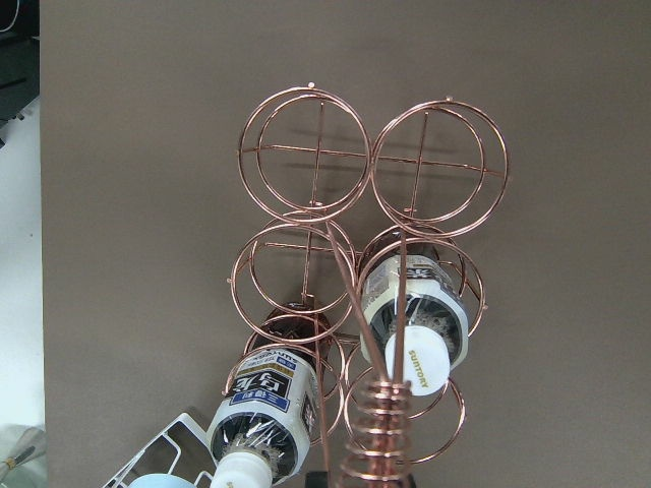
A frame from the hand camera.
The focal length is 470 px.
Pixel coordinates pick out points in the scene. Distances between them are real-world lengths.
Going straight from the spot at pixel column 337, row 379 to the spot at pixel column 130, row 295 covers 22cm.
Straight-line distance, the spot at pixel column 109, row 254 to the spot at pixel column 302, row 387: 26cm.
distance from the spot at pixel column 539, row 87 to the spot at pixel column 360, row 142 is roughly 16cm
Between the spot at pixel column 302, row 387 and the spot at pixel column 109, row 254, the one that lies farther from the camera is the spot at pixel column 109, row 254.
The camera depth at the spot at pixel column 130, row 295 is 47cm.
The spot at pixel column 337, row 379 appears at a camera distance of 45cm.
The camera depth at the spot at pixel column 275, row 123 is 43cm.
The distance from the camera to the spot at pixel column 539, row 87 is 40cm.
